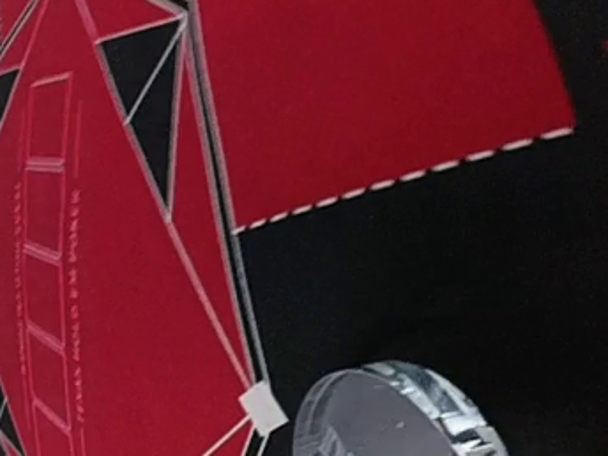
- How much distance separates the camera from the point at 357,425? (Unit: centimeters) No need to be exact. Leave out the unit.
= 11
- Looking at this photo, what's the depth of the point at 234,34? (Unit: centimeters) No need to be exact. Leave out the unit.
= 15
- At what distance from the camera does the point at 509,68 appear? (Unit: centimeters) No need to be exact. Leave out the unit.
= 10
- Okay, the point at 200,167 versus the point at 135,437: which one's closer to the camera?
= point at 200,167
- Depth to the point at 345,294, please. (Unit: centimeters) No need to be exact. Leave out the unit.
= 13
